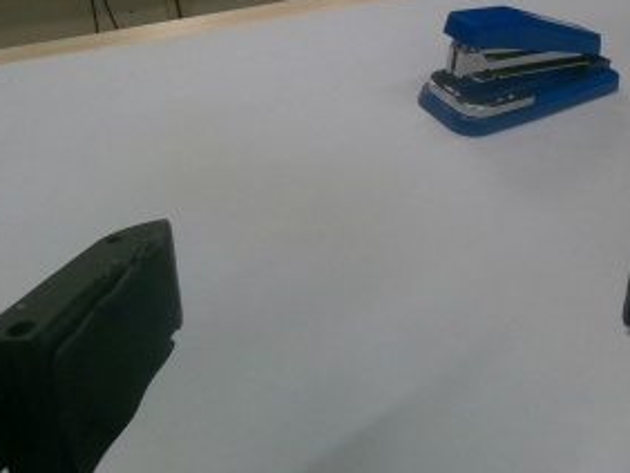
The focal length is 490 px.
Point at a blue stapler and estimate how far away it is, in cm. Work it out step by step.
Location: (528, 68)
Endpoints: (423, 88), (592, 32)
Apparent size = sqrt((592 - 423)**2 + (88 - 32)**2) = 178 px
Physical size ~ 11.1 cm
Depth = focal length * physical size / apparent size = 490 * 11.1 / 178 = 30.6 cm
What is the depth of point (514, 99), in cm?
28.1
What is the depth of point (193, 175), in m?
0.247
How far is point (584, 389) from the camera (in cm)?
16.1
